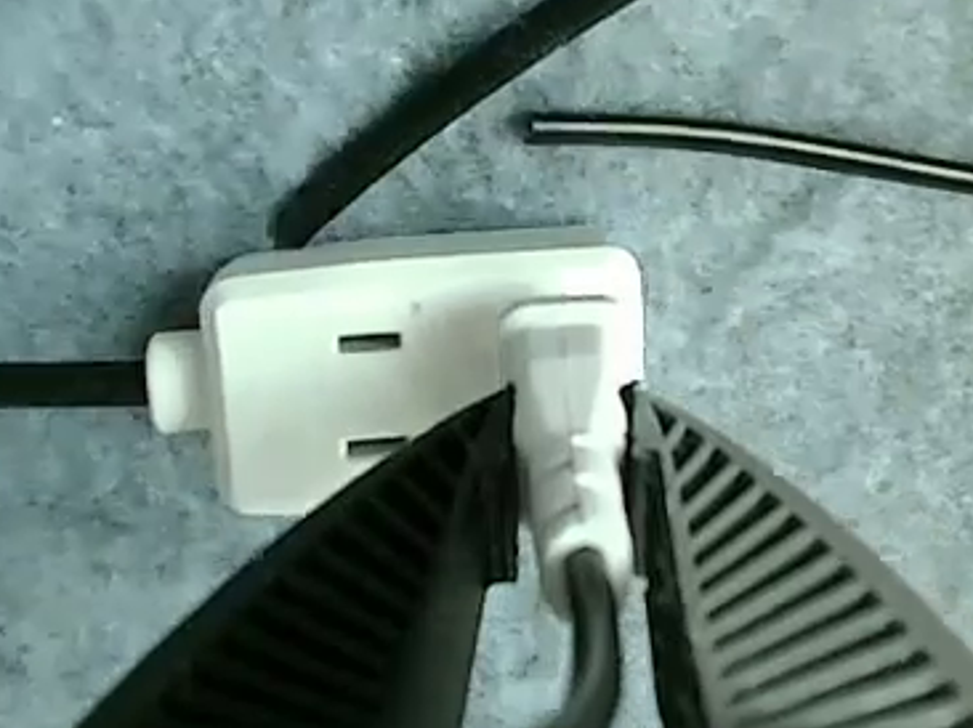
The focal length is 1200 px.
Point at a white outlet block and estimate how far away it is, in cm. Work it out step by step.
Pixel: (328, 354)
Opposite edges: (160, 430), (619, 247)
Apparent size = √((619 - 160)² + (430 - 247)²) = 494 px
Real size ≈ 6.1 cm
Depth = focal length · real size / apparent size = 1200 · 6.1 / 494 = 14.8 cm
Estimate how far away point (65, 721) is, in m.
0.172
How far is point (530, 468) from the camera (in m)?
0.121
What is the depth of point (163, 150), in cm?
13.7
